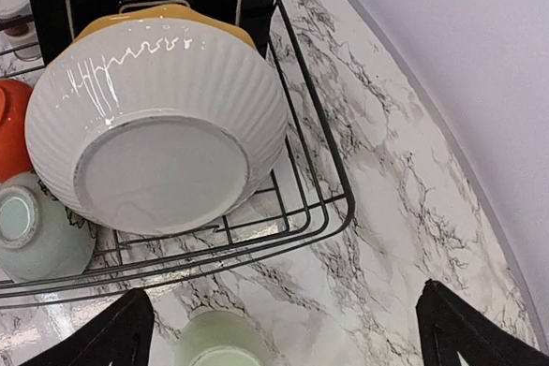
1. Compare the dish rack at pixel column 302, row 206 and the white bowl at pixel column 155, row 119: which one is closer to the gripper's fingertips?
white bowl
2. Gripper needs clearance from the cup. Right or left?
right
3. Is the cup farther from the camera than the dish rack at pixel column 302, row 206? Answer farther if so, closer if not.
closer
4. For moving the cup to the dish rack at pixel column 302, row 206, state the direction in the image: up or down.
up
